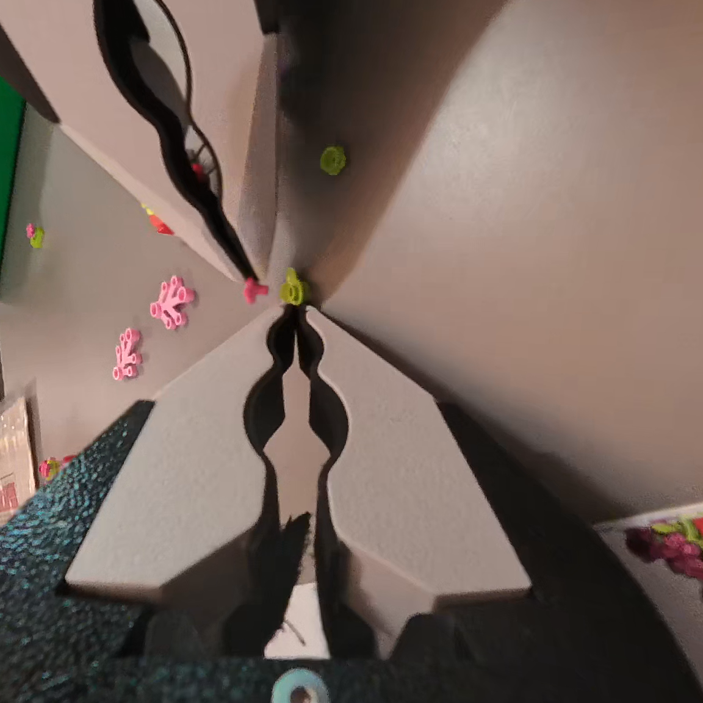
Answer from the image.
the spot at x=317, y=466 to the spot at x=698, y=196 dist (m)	0.110
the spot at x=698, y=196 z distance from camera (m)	0.092
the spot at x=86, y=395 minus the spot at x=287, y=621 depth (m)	0.115
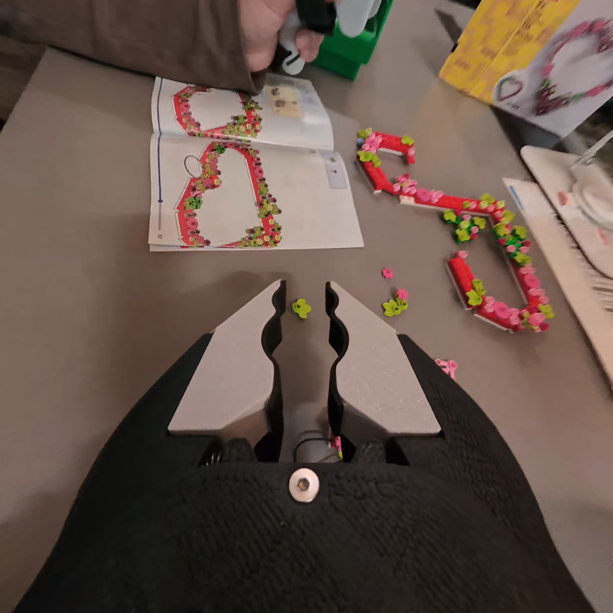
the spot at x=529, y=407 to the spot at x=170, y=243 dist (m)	0.302
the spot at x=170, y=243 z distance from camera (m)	0.183
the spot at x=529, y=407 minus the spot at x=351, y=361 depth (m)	0.121
